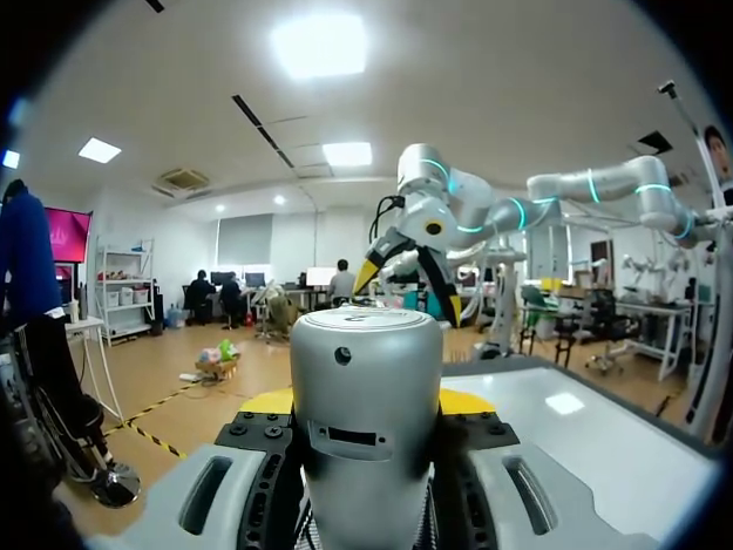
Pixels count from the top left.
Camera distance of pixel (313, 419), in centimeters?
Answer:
6.7
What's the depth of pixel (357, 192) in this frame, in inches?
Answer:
170.4
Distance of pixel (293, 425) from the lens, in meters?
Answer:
0.073
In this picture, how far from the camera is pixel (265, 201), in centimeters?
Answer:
446.0
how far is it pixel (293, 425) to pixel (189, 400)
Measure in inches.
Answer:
87.9
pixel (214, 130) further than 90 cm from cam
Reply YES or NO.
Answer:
YES
